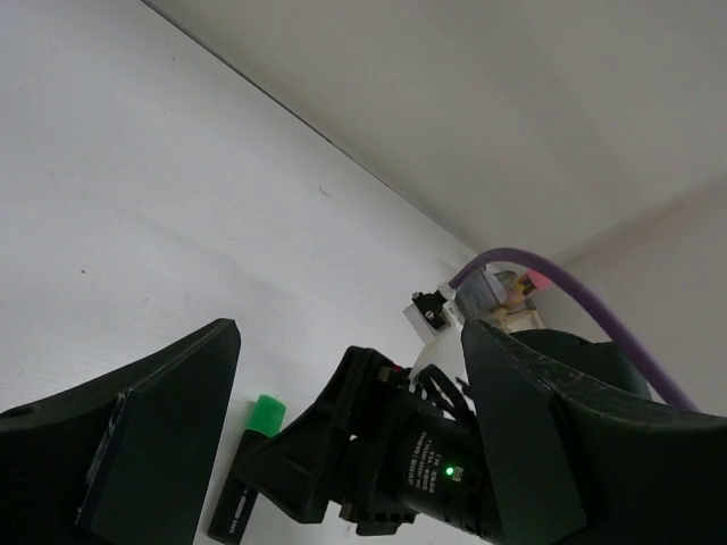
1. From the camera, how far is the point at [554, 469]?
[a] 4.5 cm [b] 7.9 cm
[b]
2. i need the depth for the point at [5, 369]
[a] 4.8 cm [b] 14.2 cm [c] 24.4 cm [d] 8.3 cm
[c]
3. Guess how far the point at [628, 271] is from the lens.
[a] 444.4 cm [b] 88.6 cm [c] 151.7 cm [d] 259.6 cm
[b]
